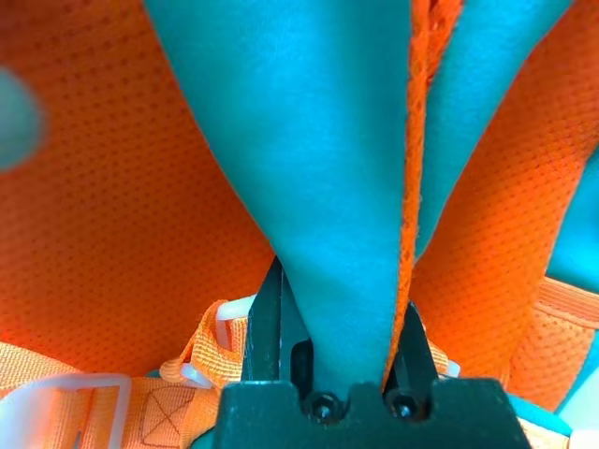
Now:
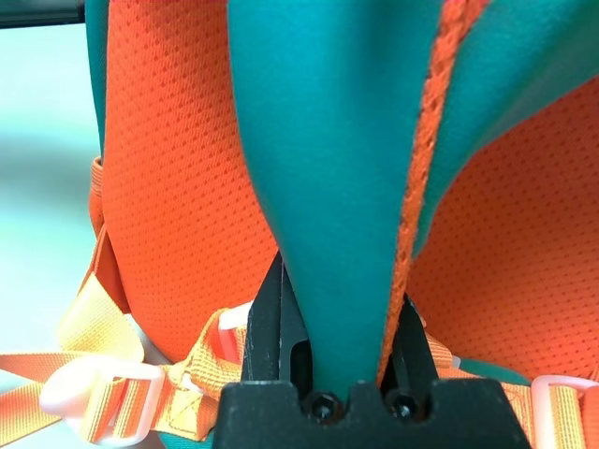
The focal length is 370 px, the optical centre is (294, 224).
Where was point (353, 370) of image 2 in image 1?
moved
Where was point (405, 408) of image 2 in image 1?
on the gripper
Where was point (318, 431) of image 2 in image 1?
on the gripper
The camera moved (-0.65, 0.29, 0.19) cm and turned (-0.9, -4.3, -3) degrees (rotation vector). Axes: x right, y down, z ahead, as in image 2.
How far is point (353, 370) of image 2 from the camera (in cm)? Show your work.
In image 1: it moved, so can't triangulate
Depth by eye: about 7.8 cm
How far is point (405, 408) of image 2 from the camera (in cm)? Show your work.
In image 1: it moves with the camera, so can't triangulate
Depth by eye: about 6.7 cm
